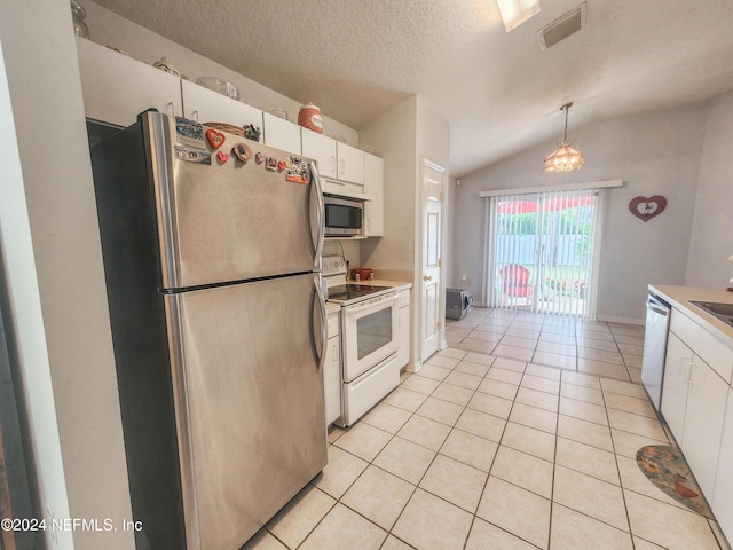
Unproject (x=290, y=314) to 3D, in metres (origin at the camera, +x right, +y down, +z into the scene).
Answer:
(-0.35, 0.18, 1.28)

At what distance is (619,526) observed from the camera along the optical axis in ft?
4.13

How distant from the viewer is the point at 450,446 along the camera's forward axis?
178cm

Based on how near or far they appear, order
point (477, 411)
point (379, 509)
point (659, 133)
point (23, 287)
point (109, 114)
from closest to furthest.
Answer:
point (23, 287), point (109, 114), point (379, 509), point (477, 411), point (659, 133)

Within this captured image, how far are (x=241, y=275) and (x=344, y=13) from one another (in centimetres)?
159

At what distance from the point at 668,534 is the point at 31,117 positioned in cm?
264

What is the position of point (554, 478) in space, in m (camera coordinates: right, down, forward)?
(1.02, 1.10, 1.52)

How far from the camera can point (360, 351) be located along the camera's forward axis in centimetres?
198

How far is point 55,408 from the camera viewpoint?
2.38ft

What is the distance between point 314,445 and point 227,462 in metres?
0.50

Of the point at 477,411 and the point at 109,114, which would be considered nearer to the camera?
the point at 109,114

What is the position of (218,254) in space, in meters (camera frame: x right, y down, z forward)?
(-0.53, -0.07, 1.00)

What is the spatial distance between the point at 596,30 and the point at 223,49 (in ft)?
8.51

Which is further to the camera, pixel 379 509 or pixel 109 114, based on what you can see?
pixel 379 509

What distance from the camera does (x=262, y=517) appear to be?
3.99ft

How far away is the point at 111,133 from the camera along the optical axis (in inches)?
50.1

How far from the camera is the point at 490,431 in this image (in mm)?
1913

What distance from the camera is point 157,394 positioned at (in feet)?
3.29

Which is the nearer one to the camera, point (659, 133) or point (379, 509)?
point (379, 509)

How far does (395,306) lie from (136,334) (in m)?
1.72

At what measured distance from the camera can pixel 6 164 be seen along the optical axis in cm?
66

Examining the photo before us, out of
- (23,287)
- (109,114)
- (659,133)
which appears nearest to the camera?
(23,287)

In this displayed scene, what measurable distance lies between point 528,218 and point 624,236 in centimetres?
130
